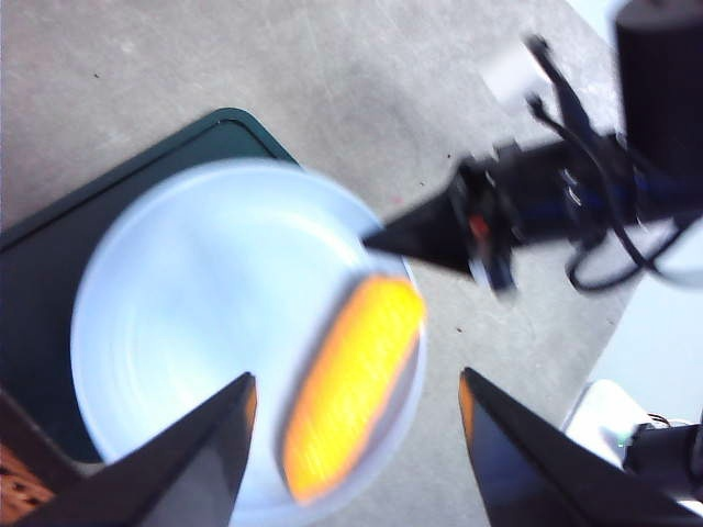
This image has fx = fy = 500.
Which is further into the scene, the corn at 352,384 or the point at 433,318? Farther: the point at 433,318
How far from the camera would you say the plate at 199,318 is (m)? The camera is 0.31 meters from the plate at 199,318.
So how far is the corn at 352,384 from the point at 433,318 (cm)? My estimate is 16 centimeters.
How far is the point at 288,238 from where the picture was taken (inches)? The camera is 13 inches from the point at 288,238.
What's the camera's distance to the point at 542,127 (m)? 0.60 meters, roughly.
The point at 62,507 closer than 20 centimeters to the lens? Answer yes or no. yes
